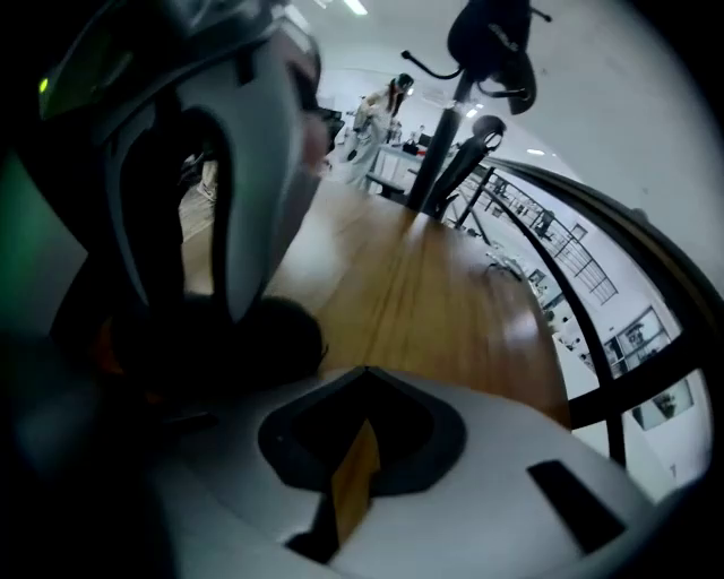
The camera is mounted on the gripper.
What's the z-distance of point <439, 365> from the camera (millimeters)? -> Roughly 145 millimeters.
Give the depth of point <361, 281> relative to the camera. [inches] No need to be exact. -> Its depth is about 8 inches.
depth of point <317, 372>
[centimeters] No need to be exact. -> 12 centimeters or so.
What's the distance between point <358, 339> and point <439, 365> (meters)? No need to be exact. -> That's roughly 0.08 meters.
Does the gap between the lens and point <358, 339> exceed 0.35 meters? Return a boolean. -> false
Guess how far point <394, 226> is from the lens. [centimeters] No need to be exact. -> It's roughly 30 centimeters from the lens.
